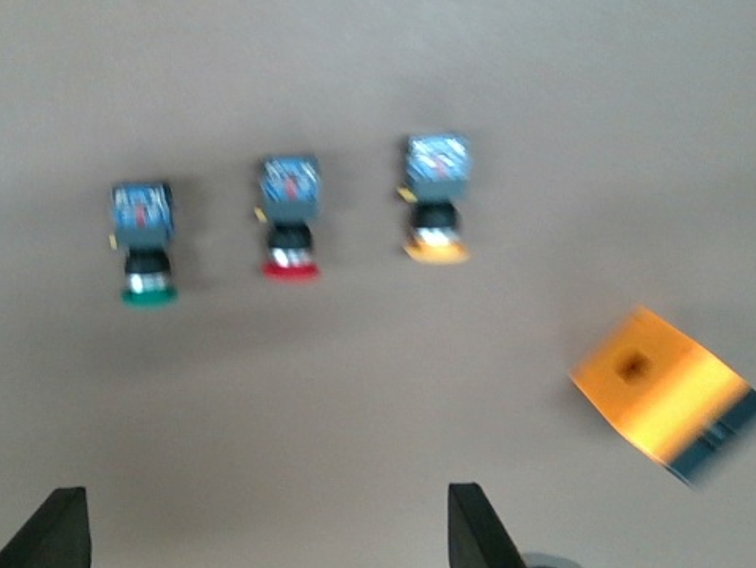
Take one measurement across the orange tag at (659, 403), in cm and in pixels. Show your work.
Actual size ~ 7.0 cm
Opposite edges: (626, 440), (707, 351)
Apparent size = sqrt((707 - 626)**2 + (440 - 351)**2) = 120 px
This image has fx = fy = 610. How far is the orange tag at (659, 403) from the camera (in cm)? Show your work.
Depth = focal length * actual size / apparent size = 610 * 7.0 / 120 = 35.6 cm
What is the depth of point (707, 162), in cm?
39.3
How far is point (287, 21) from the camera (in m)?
0.368
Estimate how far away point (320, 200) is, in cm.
40.1
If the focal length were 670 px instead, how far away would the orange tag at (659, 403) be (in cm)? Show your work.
Depth = focal length * actual size / apparent size = 670 * 7.0 / 120 = 39.1 cm
